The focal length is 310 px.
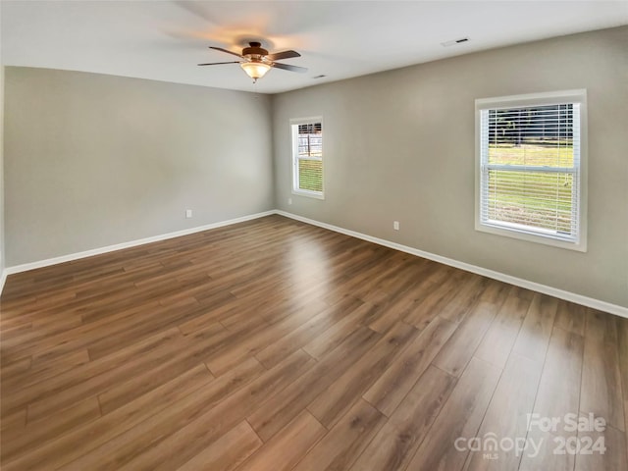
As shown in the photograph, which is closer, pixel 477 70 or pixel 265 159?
pixel 477 70

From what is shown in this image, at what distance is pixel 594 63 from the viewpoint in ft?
9.13

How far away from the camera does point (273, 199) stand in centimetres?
705

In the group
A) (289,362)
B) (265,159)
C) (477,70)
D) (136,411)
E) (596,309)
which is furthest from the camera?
(265,159)

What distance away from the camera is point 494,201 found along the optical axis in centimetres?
367

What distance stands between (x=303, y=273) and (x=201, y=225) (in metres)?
2.93

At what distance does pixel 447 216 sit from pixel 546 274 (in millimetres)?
1257

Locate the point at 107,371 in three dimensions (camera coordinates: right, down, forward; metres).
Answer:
(-1.52, 1.00, 2.25)

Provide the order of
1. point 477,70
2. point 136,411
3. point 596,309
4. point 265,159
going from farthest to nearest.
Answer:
1. point 265,159
2. point 477,70
3. point 596,309
4. point 136,411

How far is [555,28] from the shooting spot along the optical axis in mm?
2764

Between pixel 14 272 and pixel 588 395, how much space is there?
6106mm

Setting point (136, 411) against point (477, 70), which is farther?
point (477, 70)

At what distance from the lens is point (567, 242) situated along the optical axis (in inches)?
123

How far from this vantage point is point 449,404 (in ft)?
6.29

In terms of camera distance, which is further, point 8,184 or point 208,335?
point 8,184

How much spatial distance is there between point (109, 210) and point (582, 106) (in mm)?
6051

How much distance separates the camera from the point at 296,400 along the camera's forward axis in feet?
6.44

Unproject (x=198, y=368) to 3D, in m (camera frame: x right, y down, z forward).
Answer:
(-0.85, 0.98, 2.27)

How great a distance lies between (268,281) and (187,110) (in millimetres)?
3599

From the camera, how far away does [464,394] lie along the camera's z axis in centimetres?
199

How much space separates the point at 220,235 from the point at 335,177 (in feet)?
7.72

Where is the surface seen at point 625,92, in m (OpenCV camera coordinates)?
(2.71, -1.24, 2.66)

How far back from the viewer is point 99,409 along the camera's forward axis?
6.27 ft
